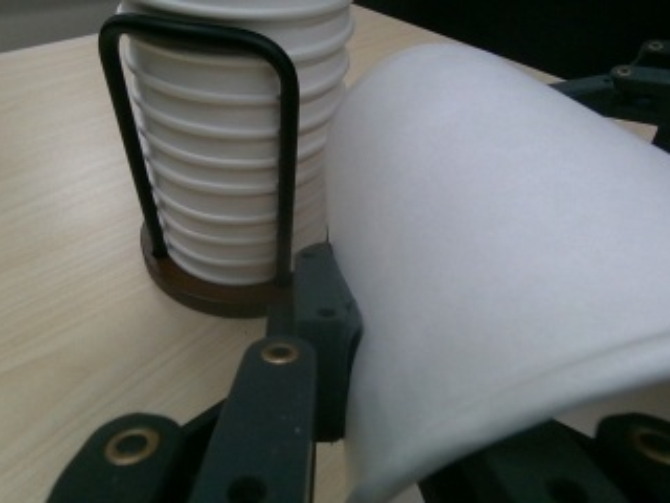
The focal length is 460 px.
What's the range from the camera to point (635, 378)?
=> Its depth is about 5.3 cm.
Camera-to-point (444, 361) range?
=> That's 6.6 cm.
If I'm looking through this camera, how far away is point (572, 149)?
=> Around 7.8 cm.
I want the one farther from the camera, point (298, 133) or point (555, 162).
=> Point (298, 133) is farther.
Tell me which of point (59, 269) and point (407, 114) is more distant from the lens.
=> That's point (59, 269).
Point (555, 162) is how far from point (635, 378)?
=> Looks like 3.7 cm.
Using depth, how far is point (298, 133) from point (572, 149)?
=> Just about 10.9 cm.
